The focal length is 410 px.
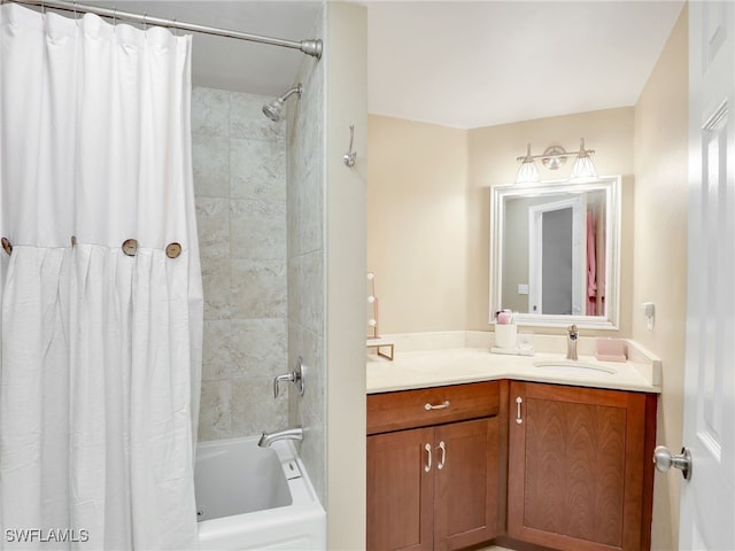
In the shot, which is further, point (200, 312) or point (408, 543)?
point (408, 543)

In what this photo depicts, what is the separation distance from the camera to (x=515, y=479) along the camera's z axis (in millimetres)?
2037

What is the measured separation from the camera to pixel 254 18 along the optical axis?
62.8 inches

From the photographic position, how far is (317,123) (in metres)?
1.55

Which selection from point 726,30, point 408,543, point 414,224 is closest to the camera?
point 726,30

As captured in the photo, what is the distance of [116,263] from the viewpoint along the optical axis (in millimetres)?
1304

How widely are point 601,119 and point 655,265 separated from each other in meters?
1.02

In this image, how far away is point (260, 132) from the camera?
2197 millimetres

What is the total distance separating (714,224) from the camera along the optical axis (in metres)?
0.74

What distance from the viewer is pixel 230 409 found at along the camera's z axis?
215 centimetres

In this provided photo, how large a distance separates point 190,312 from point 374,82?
1477 mm

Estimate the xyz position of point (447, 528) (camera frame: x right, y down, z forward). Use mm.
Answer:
(371, 1178, 1925)

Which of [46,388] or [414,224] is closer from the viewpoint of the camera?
[46,388]

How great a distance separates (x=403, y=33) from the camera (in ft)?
5.56

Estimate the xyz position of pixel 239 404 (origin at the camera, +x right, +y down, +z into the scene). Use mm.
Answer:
(-670, 676, 2164)

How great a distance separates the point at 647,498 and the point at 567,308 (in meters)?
1.04

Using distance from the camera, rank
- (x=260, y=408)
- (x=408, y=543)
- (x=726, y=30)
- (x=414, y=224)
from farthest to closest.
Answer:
(x=414, y=224)
(x=260, y=408)
(x=408, y=543)
(x=726, y=30)

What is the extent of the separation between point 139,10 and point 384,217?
59.3 inches

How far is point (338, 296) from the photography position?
147 cm

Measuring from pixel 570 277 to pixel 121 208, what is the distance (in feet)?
7.66

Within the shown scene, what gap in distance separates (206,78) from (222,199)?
576 millimetres

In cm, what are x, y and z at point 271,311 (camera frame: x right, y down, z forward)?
(-52, 19, 222)
